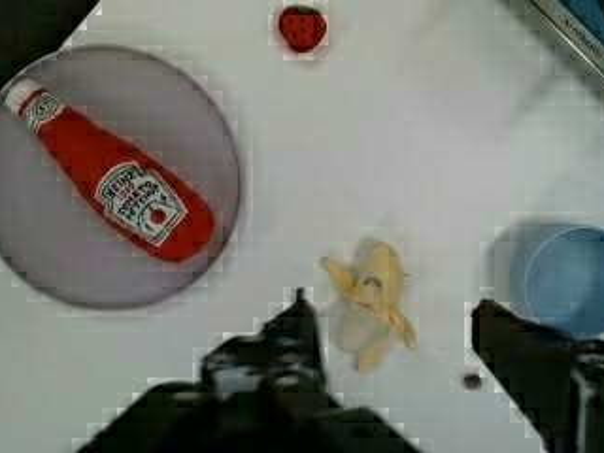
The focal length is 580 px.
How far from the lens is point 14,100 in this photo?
0.53 m

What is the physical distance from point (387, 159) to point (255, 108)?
13.8 centimetres

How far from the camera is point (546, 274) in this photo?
574mm

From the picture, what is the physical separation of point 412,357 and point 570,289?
0.551 feet

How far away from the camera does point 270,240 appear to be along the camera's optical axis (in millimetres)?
561

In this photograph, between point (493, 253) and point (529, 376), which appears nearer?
point (529, 376)

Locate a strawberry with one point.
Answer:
(302, 27)

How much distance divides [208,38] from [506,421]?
468mm

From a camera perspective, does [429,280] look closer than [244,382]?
No

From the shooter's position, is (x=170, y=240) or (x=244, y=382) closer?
(x=244, y=382)

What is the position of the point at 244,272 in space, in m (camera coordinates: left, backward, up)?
(0.056, -0.560, -0.045)

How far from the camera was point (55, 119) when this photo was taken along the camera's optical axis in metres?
0.52

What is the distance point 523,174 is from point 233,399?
1.706ft

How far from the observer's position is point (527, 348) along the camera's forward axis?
0.15 metres

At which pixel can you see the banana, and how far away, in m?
[370,287], 0.560 m

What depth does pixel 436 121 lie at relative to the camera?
0.57 meters

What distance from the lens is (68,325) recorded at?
1.829 ft

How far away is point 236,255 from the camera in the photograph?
56.0 cm

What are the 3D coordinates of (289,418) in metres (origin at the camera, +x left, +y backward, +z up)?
(0.002, -0.096, -0.032)
